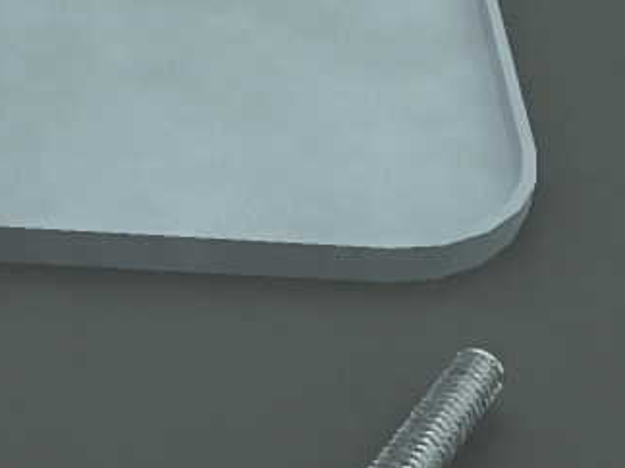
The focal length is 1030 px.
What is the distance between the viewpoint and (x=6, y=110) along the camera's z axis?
0.28 meters

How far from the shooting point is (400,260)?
0.24 meters

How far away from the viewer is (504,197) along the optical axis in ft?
0.90

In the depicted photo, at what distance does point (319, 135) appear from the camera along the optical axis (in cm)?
28.7

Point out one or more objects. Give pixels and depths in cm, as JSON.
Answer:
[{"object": "tray", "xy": [153, 62], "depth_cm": 30.7}]

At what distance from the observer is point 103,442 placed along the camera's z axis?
0.21 meters

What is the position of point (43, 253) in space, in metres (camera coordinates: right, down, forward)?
(-0.062, 0.005, 0.243)

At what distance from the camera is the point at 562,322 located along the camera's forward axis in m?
0.24

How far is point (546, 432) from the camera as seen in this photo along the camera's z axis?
0.22 m

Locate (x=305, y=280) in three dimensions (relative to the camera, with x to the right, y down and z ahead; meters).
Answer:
(-0.002, 0.011, 0.248)

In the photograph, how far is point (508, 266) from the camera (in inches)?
10.12
